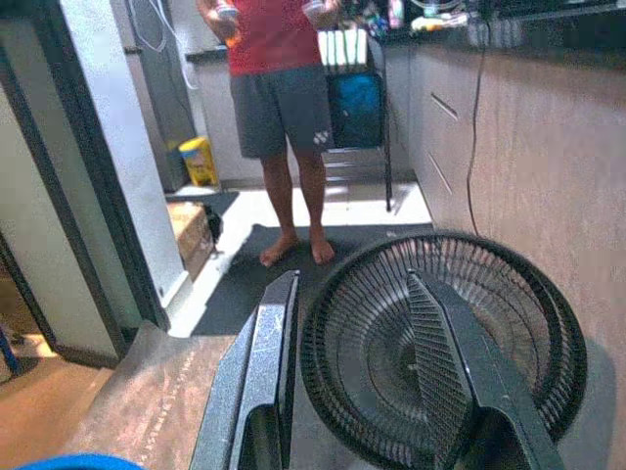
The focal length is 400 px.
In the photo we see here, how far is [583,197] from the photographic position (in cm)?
49.8

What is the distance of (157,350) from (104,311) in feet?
0.749

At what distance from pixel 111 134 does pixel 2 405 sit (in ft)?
2.746

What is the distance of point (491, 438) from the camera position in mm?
69

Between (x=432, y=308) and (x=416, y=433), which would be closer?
(x=432, y=308)

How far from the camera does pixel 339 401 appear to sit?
0.535 meters

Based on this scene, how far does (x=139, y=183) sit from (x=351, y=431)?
3.251 ft

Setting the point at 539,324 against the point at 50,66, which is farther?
the point at 50,66

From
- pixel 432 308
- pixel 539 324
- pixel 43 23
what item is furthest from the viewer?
pixel 43 23

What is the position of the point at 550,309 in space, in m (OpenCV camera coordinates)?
(0.262, 0.089, 0.443)

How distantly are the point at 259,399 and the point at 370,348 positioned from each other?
1.547 ft

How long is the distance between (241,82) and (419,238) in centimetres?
112.1

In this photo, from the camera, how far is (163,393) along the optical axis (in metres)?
1.087

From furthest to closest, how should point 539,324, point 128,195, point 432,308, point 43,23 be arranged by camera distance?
point 128,195
point 43,23
point 539,324
point 432,308

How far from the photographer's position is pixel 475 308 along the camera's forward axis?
1.556ft

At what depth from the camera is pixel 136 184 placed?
3.932ft

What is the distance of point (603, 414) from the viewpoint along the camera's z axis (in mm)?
491

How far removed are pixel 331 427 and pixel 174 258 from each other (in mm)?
1011

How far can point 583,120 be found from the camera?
19.17 inches

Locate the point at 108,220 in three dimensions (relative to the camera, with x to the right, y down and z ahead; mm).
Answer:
(-588, -27, 1120)

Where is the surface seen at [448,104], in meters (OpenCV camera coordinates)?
(0.402, -0.381, 1.203)

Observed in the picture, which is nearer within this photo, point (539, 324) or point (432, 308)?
point (432, 308)

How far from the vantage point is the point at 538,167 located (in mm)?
618
